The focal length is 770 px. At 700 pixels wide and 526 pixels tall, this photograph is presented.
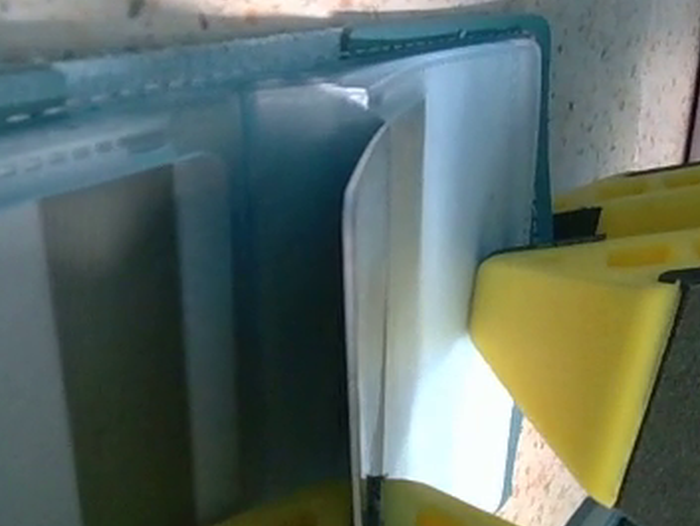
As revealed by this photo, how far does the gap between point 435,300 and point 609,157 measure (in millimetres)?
110

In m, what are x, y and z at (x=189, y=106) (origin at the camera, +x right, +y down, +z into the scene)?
(-0.015, -0.015, 0.074)

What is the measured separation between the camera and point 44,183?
0.062 meters

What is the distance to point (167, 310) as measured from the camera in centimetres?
7.7

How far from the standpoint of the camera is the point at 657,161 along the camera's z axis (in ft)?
0.838

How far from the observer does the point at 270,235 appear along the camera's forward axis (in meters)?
0.087

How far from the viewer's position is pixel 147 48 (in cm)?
7.3

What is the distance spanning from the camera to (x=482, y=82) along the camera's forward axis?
120 mm

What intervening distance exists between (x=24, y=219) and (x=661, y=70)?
0.714 ft

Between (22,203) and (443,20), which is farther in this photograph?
(443,20)

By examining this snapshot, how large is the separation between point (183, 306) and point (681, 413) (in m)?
0.071

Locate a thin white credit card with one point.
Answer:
(357, 364)

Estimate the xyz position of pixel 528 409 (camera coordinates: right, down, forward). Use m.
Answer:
(0.029, 0.024, 0.125)

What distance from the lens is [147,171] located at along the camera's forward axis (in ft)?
0.232

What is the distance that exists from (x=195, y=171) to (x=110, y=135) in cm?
1.1

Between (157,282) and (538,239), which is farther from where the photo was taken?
(538,239)

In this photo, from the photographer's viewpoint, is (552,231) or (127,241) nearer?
(127,241)

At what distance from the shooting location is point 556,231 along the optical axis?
147 millimetres
